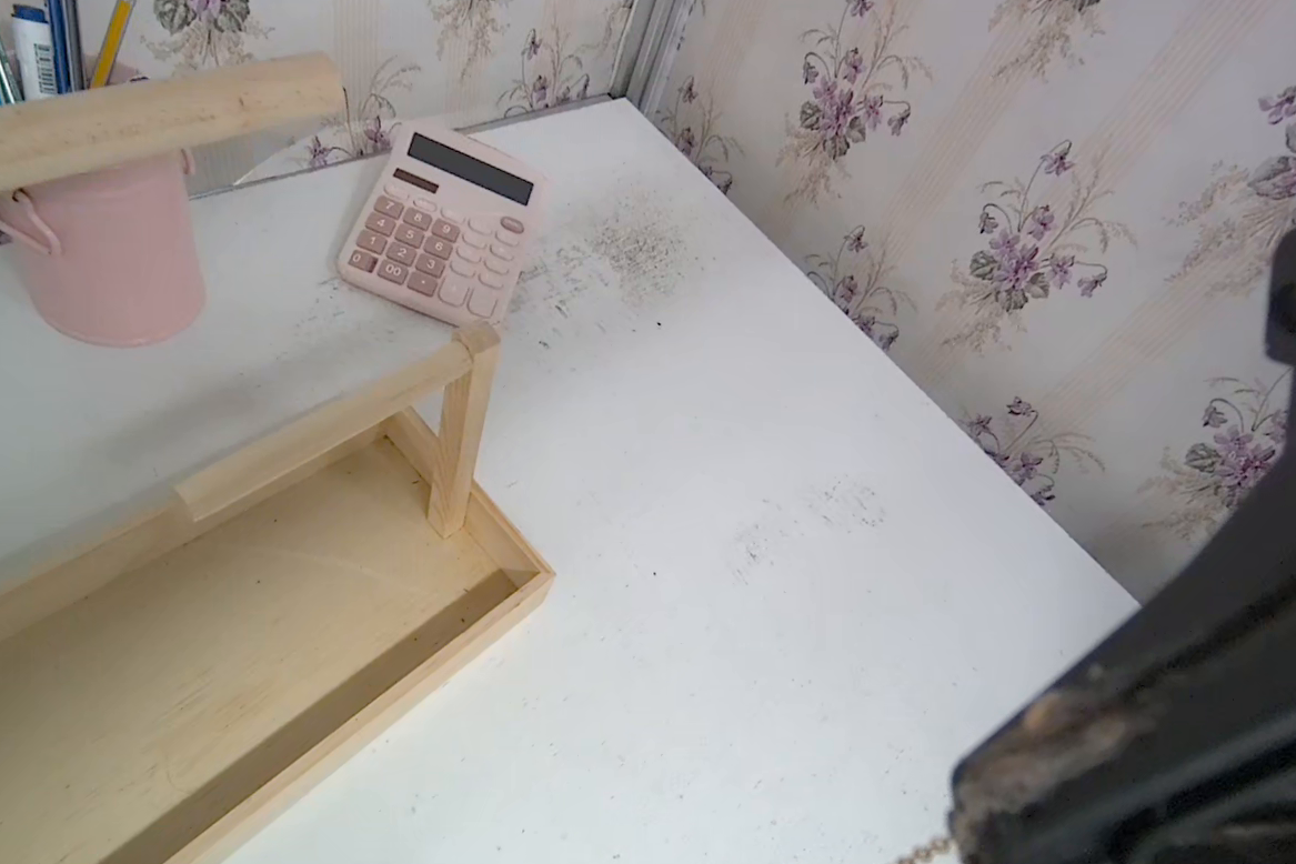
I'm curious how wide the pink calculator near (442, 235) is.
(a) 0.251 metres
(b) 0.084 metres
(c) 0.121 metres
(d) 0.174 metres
(c) 0.121 metres
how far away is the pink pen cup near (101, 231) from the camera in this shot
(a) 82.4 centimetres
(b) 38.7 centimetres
(b) 38.7 centimetres
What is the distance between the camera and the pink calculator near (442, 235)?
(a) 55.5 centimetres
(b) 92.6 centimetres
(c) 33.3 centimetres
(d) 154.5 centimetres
(a) 55.5 centimetres
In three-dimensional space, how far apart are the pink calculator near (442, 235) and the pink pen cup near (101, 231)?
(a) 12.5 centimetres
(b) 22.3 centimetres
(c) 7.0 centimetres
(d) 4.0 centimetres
(b) 22.3 centimetres
